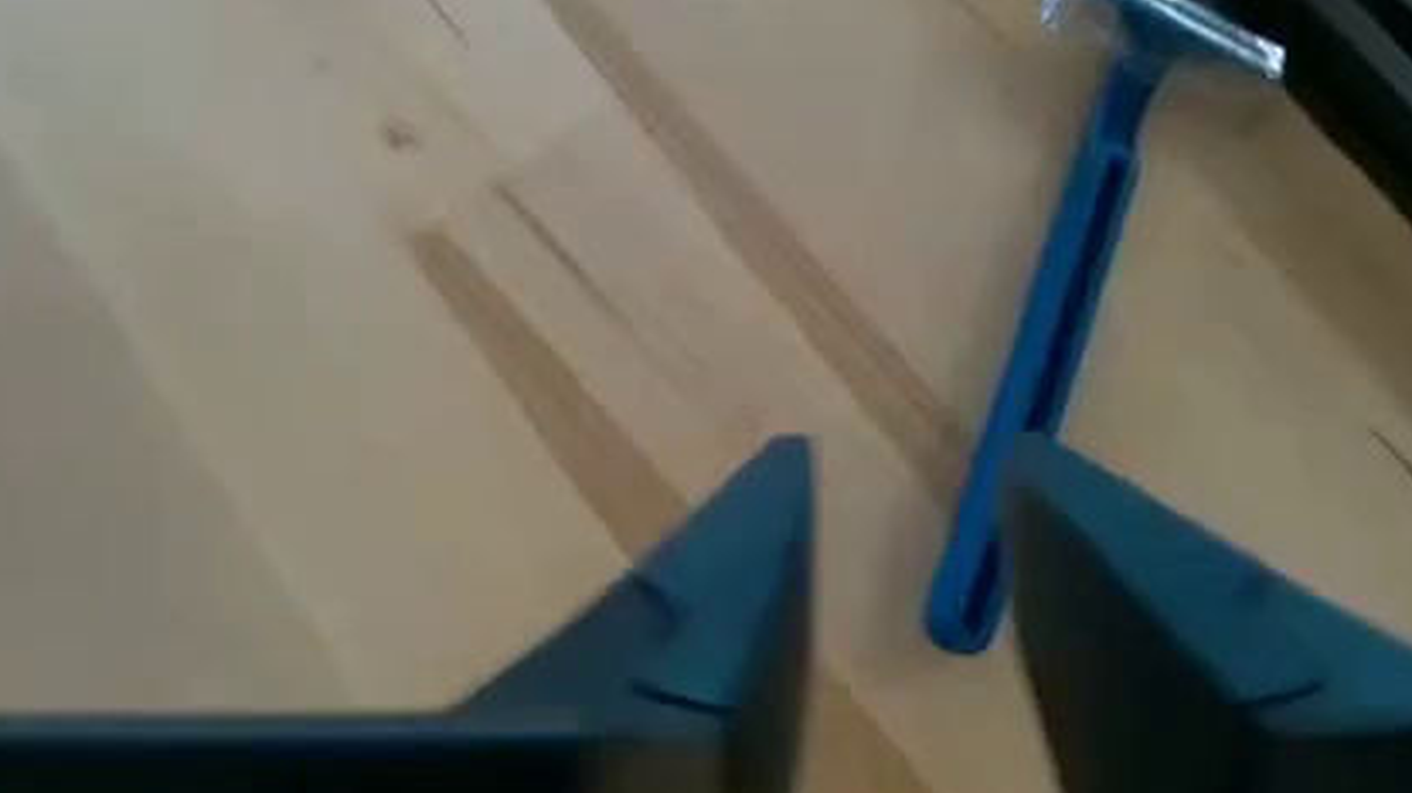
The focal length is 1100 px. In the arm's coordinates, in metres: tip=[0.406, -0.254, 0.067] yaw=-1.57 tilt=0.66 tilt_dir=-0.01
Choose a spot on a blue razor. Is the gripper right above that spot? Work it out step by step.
Blue razor: at (1059, 335)
Going straight down, the gripper lands at: (881, 523)
Error right in the picture ≈ 0.029 m
Error up in the picture ≈ 0.030 m
Picture right, in the arm's axes = (cos(yaw), sin(yaw)) = (cos(-1.57), sin(-1.57)) = (0.001, -1.000)
Picture up, in the arm's axes = (-sin(yaw), cos(yaw)) = (1.000, 0.001)
Move = error right × picture right + error up × picture up = 0.029 × (0.001, -1.000) + 0.030 × (1.000, 0.001) = (0.030, -0.029) m
Target = tip + move = (0.406, -0.254) + (0.030, -0.029) = (0.436, -0.283) m
Distance to move = √(0.030² + (-0.029)²) = 0.042 m
Lined up (within 0.02 m)? 0.042 ≥ 0.02, so no
